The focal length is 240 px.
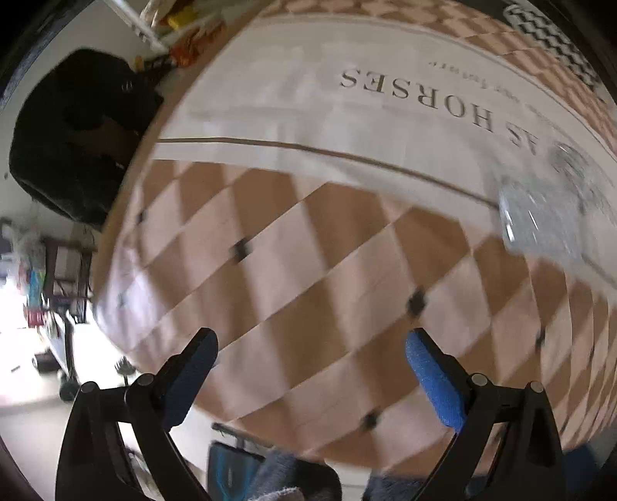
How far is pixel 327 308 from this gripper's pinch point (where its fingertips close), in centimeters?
4.3

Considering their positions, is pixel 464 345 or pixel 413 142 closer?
pixel 464 345

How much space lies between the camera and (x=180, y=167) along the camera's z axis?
18.9 cm

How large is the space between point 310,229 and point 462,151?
160 millimetres

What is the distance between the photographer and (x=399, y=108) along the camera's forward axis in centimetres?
17.8

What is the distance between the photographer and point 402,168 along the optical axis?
174mm

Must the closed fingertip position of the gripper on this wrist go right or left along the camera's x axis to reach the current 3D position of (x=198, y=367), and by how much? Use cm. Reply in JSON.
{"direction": "left", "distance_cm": 5.1}

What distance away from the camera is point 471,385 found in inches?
2.55

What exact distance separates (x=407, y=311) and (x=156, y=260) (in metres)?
0.218

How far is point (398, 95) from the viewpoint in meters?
0.179

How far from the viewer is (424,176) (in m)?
0.171

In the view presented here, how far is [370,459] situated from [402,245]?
0.619ft

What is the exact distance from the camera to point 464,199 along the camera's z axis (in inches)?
6.46

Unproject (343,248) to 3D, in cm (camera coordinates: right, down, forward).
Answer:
(2.4, -1.1, 17.5)

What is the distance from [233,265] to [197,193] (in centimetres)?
7.6

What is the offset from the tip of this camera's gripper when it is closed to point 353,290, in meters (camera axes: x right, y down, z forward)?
(0.031, -0.015, 0.040)

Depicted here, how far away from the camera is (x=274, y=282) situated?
17.8 cm

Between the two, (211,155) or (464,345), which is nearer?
(464,345)

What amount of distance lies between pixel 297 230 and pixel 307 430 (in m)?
0.166

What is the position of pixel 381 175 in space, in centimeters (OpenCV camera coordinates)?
(5.7, -7.1, 17.6)

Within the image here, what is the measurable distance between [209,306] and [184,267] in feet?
0.137

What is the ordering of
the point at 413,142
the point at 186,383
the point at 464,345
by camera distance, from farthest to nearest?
the point at 413,142 → the point at 464,345 → the point at 186,383

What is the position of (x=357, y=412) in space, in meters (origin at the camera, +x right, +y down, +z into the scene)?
(0.036, 0.119, 0.159)

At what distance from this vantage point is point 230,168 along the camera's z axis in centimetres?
18.8

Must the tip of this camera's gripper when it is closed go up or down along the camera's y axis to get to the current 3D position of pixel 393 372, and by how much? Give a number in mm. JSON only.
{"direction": "down", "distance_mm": 48}

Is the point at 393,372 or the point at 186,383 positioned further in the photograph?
the point at 393,372

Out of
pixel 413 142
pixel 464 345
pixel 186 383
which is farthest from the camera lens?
pixel 413 142
